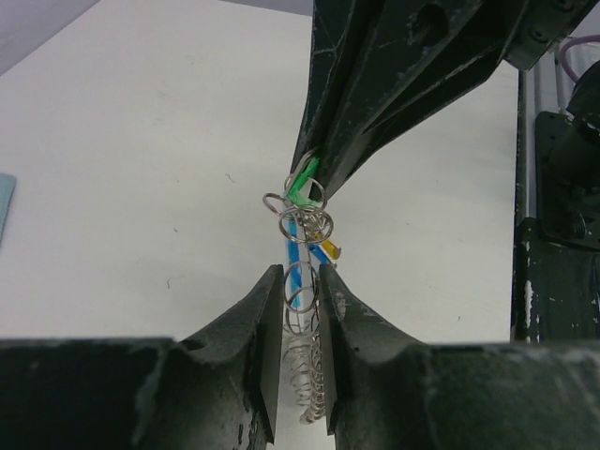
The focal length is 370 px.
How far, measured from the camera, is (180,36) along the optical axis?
22.48 inches

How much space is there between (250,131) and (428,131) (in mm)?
221

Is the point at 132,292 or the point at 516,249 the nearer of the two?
the point at 132,292

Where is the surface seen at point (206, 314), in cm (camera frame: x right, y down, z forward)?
(-8.8, 8.0, 32.3)

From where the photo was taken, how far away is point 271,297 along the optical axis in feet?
0.352

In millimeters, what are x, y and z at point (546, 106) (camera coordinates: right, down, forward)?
(320, -157, 482)

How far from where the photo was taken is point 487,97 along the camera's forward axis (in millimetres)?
492

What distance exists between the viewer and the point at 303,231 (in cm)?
14.4

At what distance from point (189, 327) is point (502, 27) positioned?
303mm

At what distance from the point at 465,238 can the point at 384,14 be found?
12.89 inches

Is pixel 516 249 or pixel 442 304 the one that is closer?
pixel 442 304

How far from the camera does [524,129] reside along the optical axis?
1.493ft

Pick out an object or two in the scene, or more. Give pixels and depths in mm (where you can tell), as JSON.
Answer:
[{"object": "keyring", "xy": [310, 380]}, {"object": "green key", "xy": [303, 181], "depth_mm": 130}]

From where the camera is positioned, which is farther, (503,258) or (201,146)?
(201,146)

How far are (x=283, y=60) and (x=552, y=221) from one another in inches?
15.99

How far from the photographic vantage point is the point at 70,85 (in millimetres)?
500

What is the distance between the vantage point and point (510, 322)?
0.321m

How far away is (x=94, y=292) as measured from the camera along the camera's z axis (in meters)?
0.334
